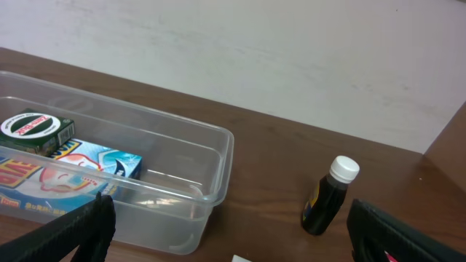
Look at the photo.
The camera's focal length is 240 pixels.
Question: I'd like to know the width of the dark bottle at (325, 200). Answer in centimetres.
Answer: 3.6

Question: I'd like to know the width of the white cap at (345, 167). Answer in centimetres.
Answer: 2.9

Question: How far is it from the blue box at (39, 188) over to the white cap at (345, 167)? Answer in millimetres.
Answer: 316

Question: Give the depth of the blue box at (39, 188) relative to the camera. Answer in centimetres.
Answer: 21.3

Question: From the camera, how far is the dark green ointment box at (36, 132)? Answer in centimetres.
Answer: 27.3

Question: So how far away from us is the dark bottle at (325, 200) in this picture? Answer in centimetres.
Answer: 29.4

